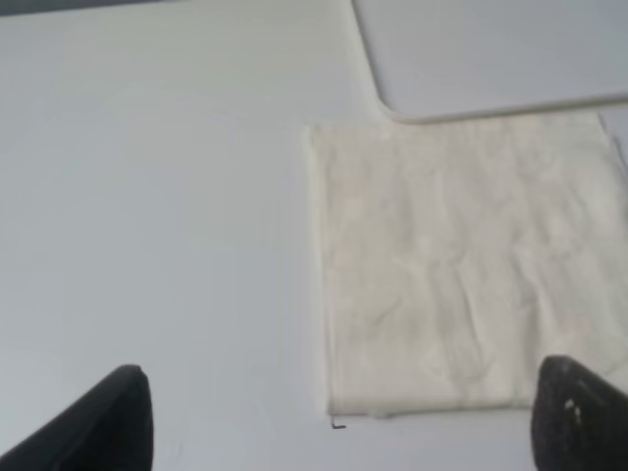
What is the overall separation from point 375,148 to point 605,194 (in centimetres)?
18.1

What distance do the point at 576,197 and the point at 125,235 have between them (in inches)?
13.48

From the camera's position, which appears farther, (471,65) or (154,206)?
(471,65)

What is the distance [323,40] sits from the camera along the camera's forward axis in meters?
0.575

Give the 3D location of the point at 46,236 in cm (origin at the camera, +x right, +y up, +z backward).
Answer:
(-19.5, -0.3, -44.0)

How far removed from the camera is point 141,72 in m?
0.548

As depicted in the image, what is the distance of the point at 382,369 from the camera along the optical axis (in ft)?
1.249

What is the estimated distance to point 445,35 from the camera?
0.577m

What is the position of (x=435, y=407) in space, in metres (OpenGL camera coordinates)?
(0.074, -0.107, -0.367)

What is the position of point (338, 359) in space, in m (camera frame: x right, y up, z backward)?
(0.016, -0.082, -0.384)

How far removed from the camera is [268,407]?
0.367 metres

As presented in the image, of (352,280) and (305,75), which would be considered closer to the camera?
(352,280)

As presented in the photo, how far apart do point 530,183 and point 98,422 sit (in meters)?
0.440

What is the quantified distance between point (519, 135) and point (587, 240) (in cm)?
11.0

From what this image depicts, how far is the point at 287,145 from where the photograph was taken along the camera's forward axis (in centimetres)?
49.6

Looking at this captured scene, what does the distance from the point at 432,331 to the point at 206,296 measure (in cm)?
15.5

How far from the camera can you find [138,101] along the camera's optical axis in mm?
525

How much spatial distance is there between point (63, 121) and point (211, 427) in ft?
0.984

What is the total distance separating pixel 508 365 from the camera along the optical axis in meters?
0.383

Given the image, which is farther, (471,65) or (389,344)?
(471,65)

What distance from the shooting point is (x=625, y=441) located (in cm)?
8.0
